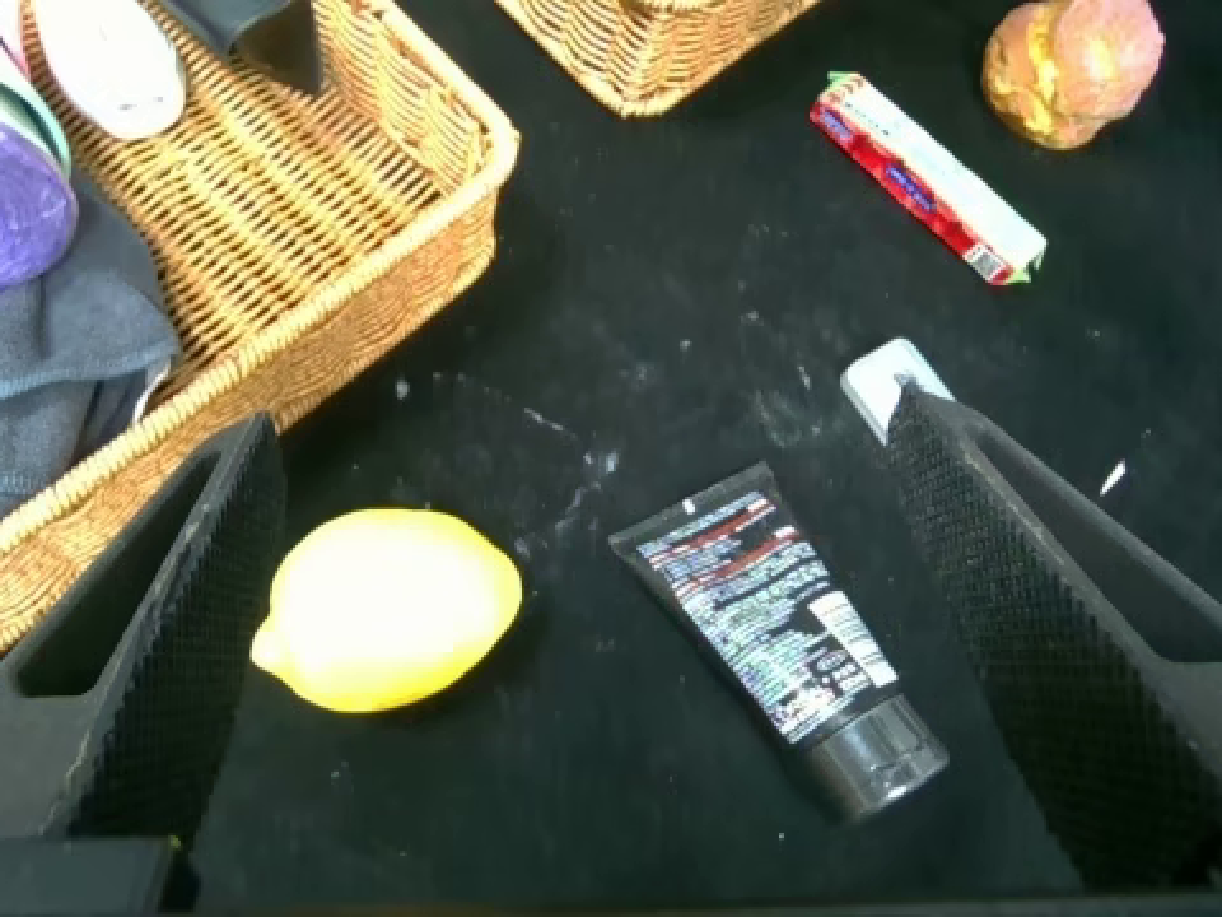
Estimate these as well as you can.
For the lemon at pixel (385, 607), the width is 0.07 metres.
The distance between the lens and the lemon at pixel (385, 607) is 0.26 metres.
